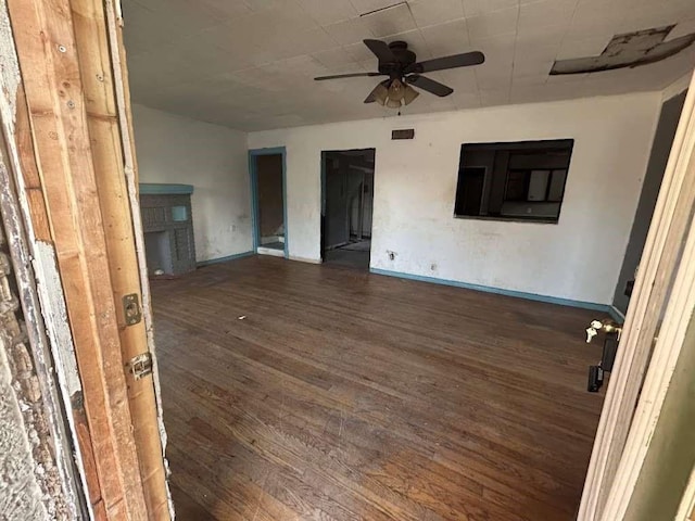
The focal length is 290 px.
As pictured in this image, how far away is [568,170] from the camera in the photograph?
11.5 ft

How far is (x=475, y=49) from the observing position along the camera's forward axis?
7.50 ft

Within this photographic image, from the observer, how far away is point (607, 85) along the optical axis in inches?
114

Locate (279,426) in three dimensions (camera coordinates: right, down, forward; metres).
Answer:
(-0.40, 0.98, 1.72)

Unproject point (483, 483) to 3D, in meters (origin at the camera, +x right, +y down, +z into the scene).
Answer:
(0.66, 1.08, 1.41)

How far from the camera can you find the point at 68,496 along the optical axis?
70 centimetres

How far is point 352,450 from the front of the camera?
5.14 ft

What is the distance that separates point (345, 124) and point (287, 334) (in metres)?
3.56

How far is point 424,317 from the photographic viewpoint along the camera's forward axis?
3.29 m

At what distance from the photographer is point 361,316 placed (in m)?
3.28

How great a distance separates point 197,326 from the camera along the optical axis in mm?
2936

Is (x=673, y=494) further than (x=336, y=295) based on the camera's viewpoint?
No

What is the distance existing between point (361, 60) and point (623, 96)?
2.91 meters

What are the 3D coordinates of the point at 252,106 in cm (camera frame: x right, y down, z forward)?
(-129, -209, 397)

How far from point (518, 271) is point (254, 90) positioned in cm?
401

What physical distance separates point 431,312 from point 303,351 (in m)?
1.66

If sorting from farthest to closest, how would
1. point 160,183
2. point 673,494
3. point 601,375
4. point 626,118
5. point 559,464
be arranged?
point 160,183 > point 626,118 > point 559,464 > point 601,375 > point 673,494

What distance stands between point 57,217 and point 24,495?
62 centimetres

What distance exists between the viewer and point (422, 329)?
118 inches

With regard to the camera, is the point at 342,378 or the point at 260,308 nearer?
the point at 342,378

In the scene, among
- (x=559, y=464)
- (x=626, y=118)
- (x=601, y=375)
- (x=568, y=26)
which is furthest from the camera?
(x=626, y=118)

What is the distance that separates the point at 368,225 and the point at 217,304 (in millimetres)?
5635

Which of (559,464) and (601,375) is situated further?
(559,464)
